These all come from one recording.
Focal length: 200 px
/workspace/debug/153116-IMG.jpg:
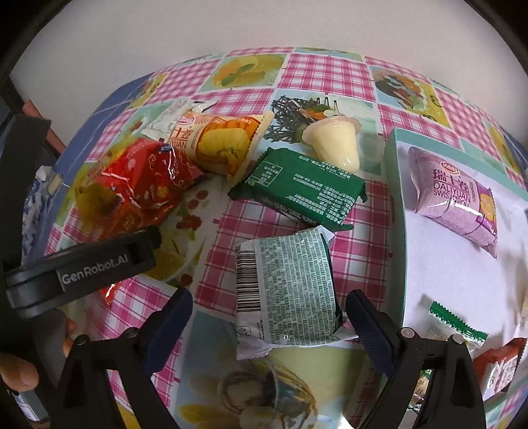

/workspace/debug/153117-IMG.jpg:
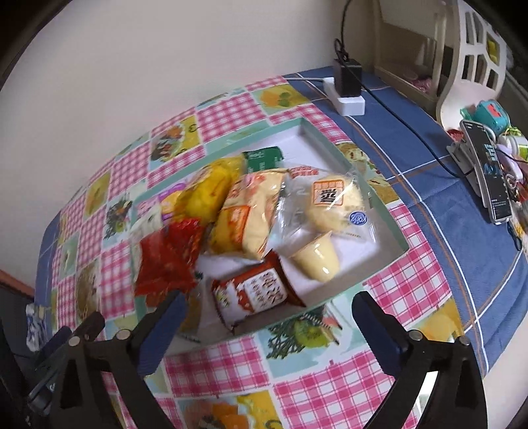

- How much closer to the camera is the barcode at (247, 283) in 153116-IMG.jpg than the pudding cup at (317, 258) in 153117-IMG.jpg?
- 6.8 cm
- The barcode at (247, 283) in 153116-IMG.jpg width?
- 1.1 cm
